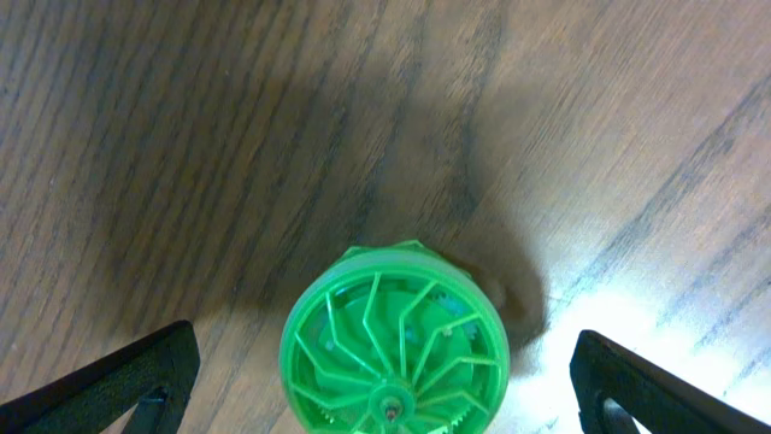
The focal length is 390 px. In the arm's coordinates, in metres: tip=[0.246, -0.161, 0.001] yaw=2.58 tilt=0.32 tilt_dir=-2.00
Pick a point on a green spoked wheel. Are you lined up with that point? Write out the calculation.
Green spoked wheel: pixel (395, 350)
Where the gripper would land: (381, 359)
Error right in the picture: about 0.003 m
Error up in the picture: about 0.008 m
Picture right, in the arm's axes = (cos(yaw), sin(yaw)) = (cos(2.58), sin(2.58)) = (-0.846, 0.533)
Picture up, in the arm's axes = (-sin(yaw), cos(yaw)) = (-0.533, -0.846)
Move = error right * picture right + error up * picture up = 0.003 * (-0.846, 0.533) + 0.008 * (-0.533, -0.846) = (-0.007, -0.005) m
Target = tip + move = (0.246, -0.161) + (-0.007, -0.005) = (0.239, -0.166) m
Length of the move = sqrt((-0.007)^2 + (-0.005)^2) = 0.009 m
Lined up (within 0.02 m)? 0.009 < 0.02, so yes
